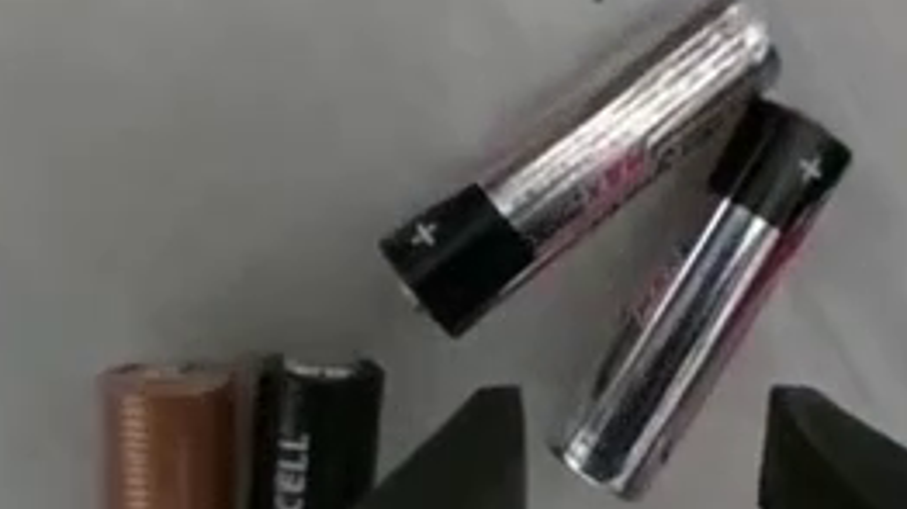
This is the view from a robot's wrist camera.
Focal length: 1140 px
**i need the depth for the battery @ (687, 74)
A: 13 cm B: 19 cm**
A

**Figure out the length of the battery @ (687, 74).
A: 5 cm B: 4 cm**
A

